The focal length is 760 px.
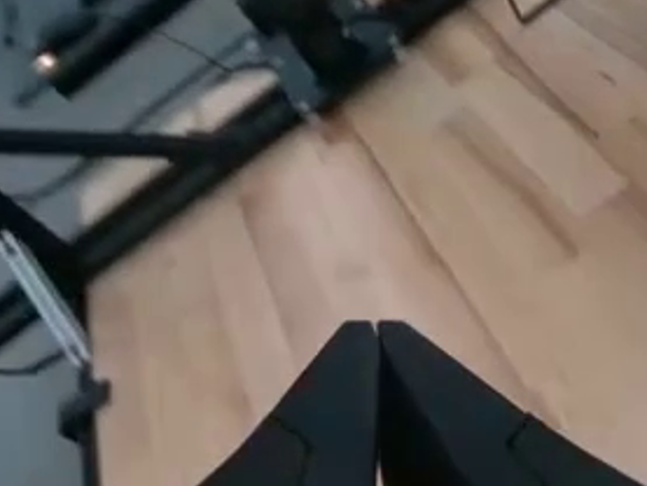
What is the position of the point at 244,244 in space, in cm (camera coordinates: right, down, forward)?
(-7.5, 0.1, 71.1)

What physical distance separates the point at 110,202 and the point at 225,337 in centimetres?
30.5

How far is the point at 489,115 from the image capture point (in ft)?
2.089

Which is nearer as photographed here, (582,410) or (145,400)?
(582,410)

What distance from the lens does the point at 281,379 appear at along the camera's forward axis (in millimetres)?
587

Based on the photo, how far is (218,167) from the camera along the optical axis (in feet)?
2.573

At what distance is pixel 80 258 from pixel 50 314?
90mm

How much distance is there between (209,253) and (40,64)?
1.803 ft

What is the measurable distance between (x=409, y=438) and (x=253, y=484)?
26 mm

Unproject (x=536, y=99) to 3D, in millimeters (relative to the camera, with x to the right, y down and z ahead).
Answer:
(174, -118, 617)

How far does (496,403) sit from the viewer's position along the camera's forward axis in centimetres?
7.8

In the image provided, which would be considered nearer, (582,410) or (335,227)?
(582,410)

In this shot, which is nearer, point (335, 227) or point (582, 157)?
point (582, 157)

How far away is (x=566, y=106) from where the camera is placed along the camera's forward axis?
1.952 feet

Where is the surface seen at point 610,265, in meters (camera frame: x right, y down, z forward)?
(0.186, 0.014, 0.493)

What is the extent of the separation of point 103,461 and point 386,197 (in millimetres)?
326

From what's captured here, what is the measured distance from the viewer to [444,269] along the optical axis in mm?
565

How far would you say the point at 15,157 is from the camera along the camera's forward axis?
780 millimetres

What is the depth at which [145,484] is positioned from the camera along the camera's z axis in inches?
23.48

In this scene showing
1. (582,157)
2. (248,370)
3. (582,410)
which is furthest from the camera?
(248,370)

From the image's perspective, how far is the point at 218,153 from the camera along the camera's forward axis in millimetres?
772

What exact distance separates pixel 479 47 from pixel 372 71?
0.113 m

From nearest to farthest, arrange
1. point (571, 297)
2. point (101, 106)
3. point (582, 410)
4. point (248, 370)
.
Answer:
point (582, 410) → point (571, 297) → point (248, 370) → point (101, 106)
